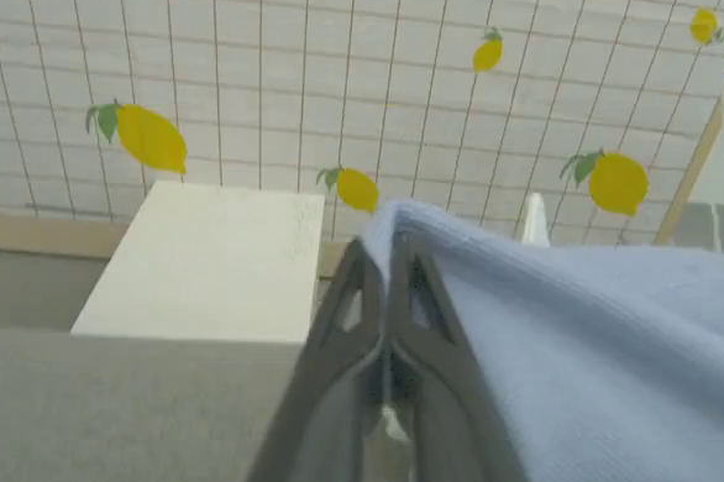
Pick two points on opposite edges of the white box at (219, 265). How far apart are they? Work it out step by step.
True size ≈ 21.0 cm
Edge pixels: (112, 255), (318, 275)
Apparent size = √((318 − 112)² + (275 − 255)²) = 207 px
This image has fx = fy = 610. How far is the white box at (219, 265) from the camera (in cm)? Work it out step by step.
Depth = focal length × true size / apparent size = 610 × 21.0 / 207 = 61.9 cm
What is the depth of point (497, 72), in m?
0.649
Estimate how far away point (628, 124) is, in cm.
68.1
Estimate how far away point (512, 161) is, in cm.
70.9
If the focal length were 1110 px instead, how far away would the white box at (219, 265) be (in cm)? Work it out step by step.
Depth = focal length × true size / apparent size = 1110 × 21.0 / 207 = 112.6 cm
